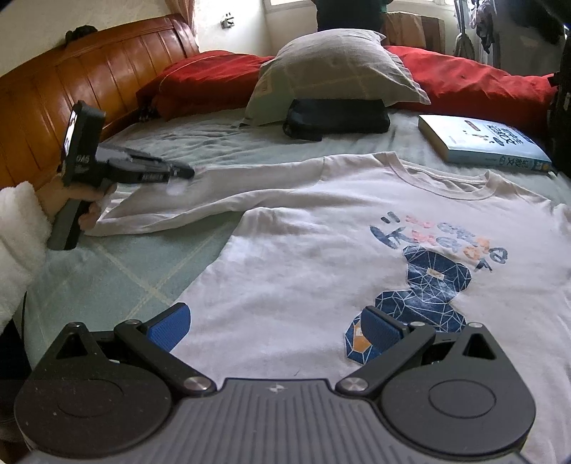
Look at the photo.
Operator: Of pixel [291, 242] and pixel [284, 144], which is a longer way from the camera?
Robot: pixel [284, 144]
Operator: What's the distance to pixel [451, 257] from the camera position? Roughly is fine.
Robot: 21 cm
Operator: Does pixel [402, 148] appear closer to the camera than pixel [101, 184] in this picture?
Robot: nope
